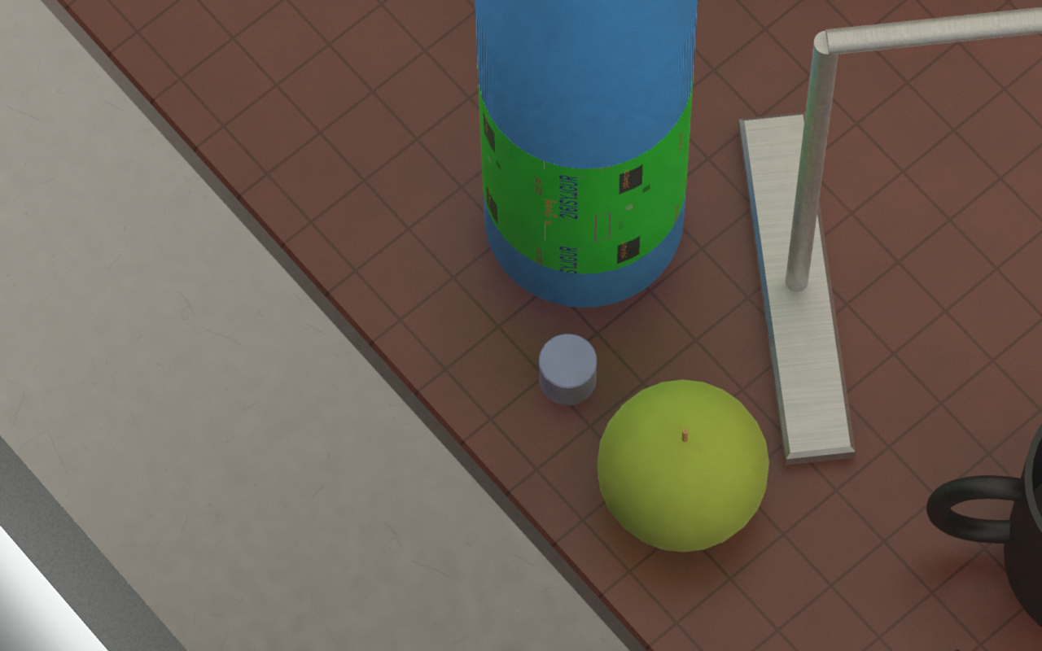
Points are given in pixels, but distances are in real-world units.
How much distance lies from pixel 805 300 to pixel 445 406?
0.533 ft

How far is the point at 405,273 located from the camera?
2.008 meters

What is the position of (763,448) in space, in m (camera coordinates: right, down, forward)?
(0.102, 0.052, 1.928)

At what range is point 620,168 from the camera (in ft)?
6.107

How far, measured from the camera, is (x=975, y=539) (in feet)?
6.349

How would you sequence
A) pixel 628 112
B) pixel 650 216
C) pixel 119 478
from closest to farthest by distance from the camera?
pixel 628 112 → pixel 650 216 → pixel 119 478

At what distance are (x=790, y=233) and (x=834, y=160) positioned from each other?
1.81 inches

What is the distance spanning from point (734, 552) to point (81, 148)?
1.034 m

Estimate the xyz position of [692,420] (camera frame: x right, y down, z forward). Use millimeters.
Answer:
(71, 40, 1912)

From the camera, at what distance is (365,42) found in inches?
80.62

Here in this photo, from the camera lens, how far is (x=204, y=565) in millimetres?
2802

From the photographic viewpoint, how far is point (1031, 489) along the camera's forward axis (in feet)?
6.129

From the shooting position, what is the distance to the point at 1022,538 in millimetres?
1897

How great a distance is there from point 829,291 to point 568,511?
0.491 feet

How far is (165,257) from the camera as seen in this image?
2876 mm

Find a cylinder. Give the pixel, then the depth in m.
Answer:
(567,369), 1.966 m

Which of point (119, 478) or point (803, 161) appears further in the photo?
point (119, 478)

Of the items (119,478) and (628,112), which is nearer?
(628,112)
